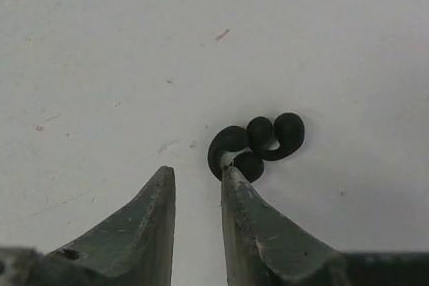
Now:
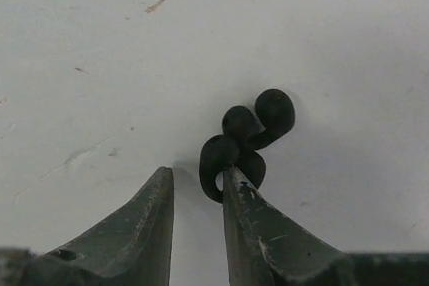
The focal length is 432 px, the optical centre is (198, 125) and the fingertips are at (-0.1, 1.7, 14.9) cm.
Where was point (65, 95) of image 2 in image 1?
[160, 100]
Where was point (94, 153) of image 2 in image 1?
[179, 145]
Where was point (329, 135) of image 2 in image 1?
[351, 139]
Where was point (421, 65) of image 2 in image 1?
out of view
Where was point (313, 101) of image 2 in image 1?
[340, 109]
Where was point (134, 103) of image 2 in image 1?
[207, 107]
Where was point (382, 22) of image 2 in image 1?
[396, 44]
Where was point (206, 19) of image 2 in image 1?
[258, 44]
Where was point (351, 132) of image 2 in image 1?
[373, 136]
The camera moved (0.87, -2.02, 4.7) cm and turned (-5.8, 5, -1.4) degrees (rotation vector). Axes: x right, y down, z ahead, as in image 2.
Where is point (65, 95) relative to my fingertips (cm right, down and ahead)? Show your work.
Match in image 1: (160, 100)
Lens distortion: small
Corrected for the turn = (160, 100) rotated by (5.8, -5, 1.4) degrees = (122, 54)
Disparity in x = 122 − 65 = 57 px
Pixels from centre = 122 − 198 = -76 px
Depth = (focal length × move right − pixels from centre × move ahead) / disparity = (432 × 0.87 − (-76) × 4.7) / 57 = (375.84 − (-357.2)) / 57 = 733.04 / 57 = 12.9 cm
Right of the camera = (x − centre x) × depth / focal length = (65 − 198) × 12.9 / 432 = -4.0 cm
Down from the camera = (y − centre y) × depth / focal length = (95 − 125) × 12.9 / 432 = -0.9 cm
From the fingertips = (right, down, depth) − fingertips = (-4.0, -0.9, 12.9) − (-0.1, 1.7, 14.9) = (-3.9, -2.6, -2.0) cm
Between the fingers? no
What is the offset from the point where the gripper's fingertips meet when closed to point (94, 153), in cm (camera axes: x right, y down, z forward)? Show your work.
Match in image 1: (179, 145)
Lens distortion: small
Corrected for the turn = (179, 145) rotated by (5.8, -5, 1.4) degrees = (141, 100)
Disparity in y = 100 − 153 = -53 px
Pixels from centre = 100 − 125 = -25 px
Depth = (focal length × move down − pixels from centre × move ahead) / disparity = (432 × (-2.02) − (-25) × 4.7) / (-53) = (-872.64 − (-117.5)) / (-53) = -755.14 / (-53) = 14.2 cm
Right of the camera = (x − centre x) × depth / focal length = (94 − 198) × 14.2 / 432 = -3.4 cm
Down from the camera = (y − centre y) × depth / focal length = (153 − 125) × 14.2 / 432 = 0.9 cm
From the fingertips = (right, down, depth) − fingertips = (-3.4, 0.9, 14.2) − (-0.1, 1.7, 14.9) = (-3.3, -0.8, -0.7) cm
Between the fingers? maybe
